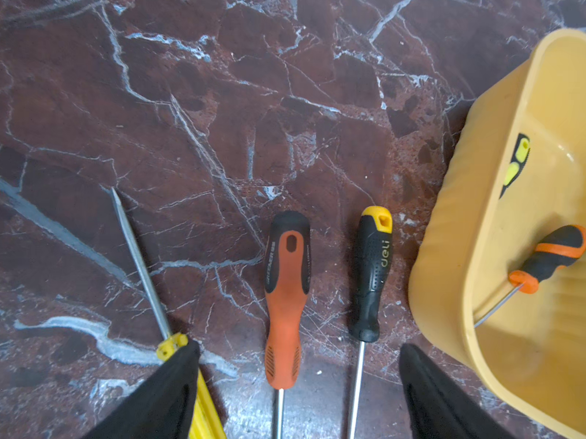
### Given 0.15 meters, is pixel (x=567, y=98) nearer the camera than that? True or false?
false

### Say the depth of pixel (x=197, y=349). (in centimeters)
roughly 9.6 centimeters

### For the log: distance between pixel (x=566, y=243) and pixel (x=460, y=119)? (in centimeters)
roughly 13.1 centimeters

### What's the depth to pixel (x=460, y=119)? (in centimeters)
roughly 22.4 centimeters

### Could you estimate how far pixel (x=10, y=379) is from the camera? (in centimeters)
roughly 13.8 centimeters

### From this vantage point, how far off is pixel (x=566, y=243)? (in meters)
roughly 0.203 meters

